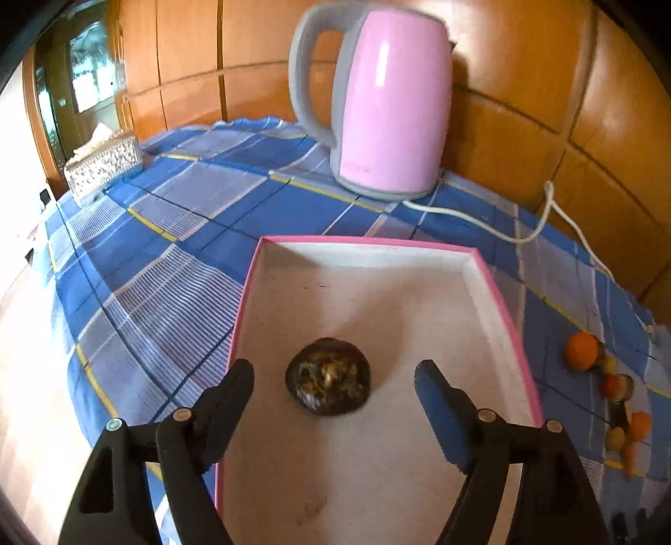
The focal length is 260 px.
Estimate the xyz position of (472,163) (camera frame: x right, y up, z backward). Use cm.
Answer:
(23.8, 22.1, -35.7)

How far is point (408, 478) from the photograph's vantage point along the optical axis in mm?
116

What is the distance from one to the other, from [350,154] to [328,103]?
25.5 centimetres

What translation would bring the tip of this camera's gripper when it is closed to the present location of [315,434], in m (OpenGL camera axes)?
(-0.010, -0.047, -0.001)

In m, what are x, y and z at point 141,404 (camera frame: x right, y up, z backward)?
(-0.131, -0.077, -0.127)

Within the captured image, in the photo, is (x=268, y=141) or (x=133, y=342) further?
(x=268, y=141)

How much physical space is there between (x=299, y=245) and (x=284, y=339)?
7.4 centimetres

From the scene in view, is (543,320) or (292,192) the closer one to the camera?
(543,320)

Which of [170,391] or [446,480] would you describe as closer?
[446,480]

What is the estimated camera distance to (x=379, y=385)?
0.154m

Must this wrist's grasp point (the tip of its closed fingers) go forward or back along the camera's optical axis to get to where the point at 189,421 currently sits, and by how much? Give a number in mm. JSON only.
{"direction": "back", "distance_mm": 66}

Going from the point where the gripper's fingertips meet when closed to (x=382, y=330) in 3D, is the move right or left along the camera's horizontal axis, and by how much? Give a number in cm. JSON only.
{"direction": "right", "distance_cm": 3.5}

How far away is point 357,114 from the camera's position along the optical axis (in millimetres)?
223

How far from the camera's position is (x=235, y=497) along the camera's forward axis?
98 mm

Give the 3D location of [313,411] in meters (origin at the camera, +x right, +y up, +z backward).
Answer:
(-0.011, -0.065, -0.130)

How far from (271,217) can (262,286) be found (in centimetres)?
10.8

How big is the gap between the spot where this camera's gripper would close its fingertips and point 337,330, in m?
0.047

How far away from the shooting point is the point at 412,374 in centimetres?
15.9

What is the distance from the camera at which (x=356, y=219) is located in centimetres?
26.2

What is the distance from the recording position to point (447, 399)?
0.081 m

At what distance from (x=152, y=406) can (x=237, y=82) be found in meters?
0.683

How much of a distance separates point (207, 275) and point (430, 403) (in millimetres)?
197

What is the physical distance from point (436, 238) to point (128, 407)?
0.314m

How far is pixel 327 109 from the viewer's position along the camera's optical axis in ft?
1.358

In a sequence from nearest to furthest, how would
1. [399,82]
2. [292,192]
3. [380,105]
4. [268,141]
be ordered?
[399,82] < [380,105] < [292,192] < [268,141]

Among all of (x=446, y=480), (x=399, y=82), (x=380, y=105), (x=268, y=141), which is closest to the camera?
(x=446, y=480)

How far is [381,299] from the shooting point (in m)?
0.196
